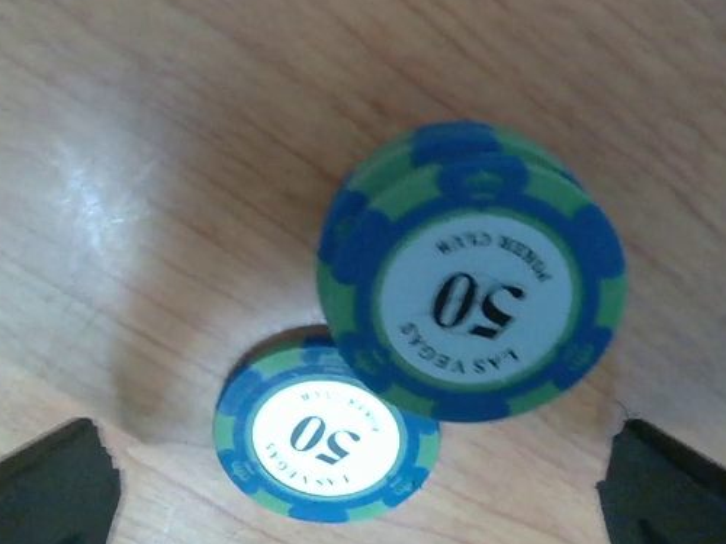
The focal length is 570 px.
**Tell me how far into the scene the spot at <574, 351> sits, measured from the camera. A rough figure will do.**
8 cm

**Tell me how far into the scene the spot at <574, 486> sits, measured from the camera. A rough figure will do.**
11 cm

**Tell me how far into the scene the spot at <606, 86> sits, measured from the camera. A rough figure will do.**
8 cm

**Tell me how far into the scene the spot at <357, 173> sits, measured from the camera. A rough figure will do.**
8 cm

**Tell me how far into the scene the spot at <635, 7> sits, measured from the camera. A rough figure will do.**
7 cm

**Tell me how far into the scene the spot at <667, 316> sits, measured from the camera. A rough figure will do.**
9 cm

